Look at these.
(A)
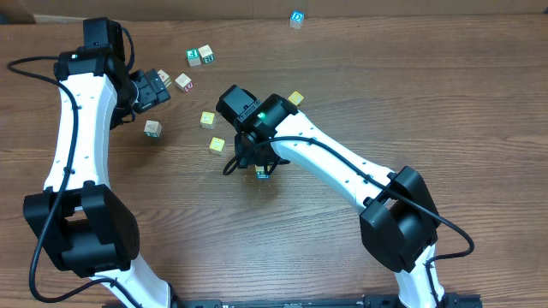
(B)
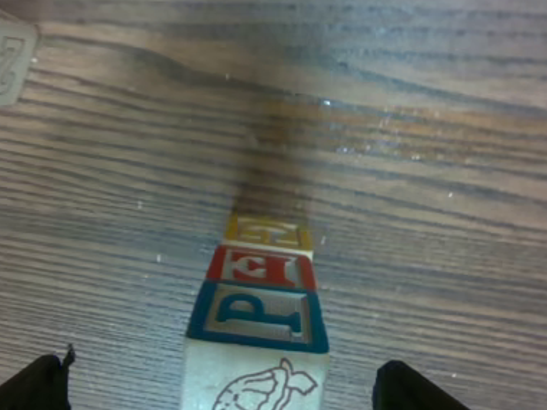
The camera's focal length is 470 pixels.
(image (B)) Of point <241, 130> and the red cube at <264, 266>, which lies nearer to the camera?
the red cube at <264, 266>
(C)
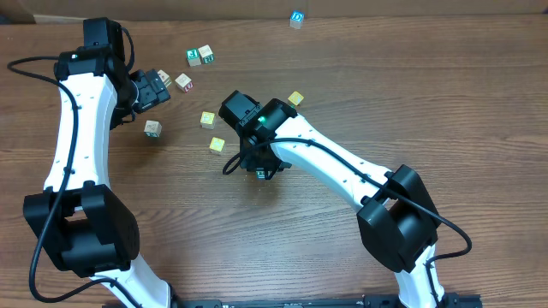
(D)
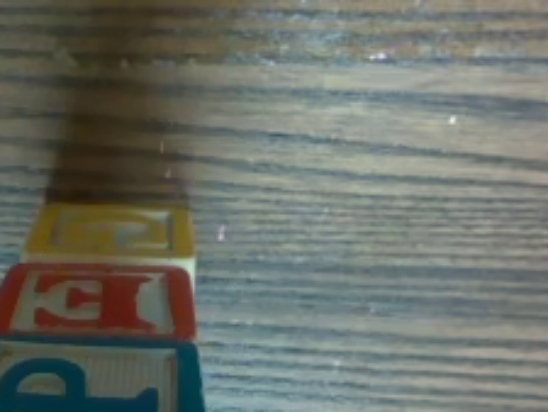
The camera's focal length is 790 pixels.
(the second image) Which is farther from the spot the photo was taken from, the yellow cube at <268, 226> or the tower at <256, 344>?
the yellow cube
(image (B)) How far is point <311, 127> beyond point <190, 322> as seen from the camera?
7.2 centimetres
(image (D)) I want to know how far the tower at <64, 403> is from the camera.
8.4 centimetres
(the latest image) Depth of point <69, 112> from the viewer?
15.2 centimetres
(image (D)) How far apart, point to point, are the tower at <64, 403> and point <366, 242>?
9.4 centimetres
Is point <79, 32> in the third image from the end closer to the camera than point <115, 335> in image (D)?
no
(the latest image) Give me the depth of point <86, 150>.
15.5 centimetres
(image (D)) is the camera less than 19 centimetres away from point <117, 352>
yes
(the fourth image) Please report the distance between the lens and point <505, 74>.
16.2 centimetres
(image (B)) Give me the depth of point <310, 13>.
16.1 centimetres
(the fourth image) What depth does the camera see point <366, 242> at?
16.8 centimetres
